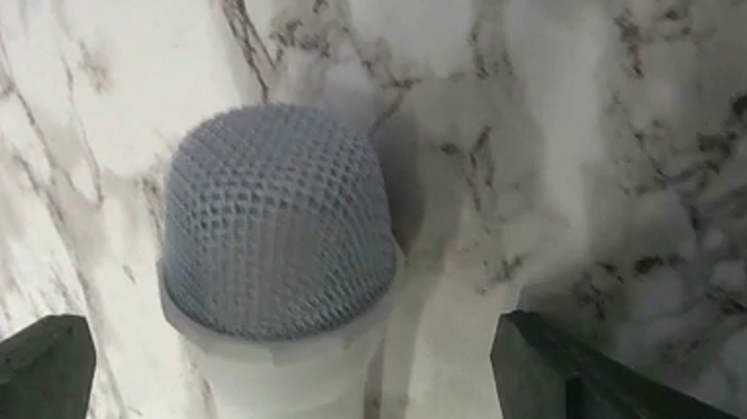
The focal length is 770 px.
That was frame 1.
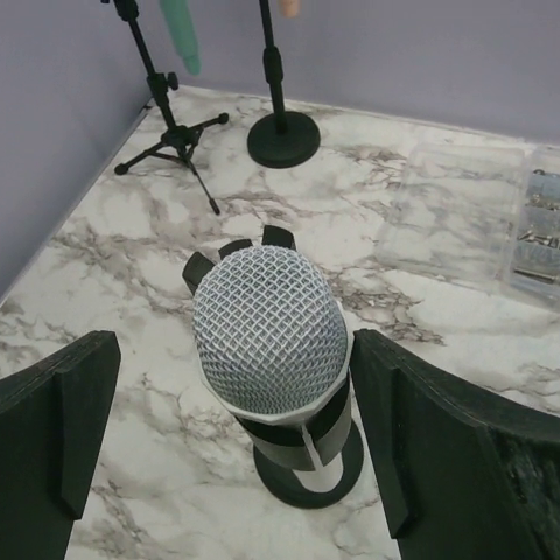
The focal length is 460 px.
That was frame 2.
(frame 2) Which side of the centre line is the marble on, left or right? left
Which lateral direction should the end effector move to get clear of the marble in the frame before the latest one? left
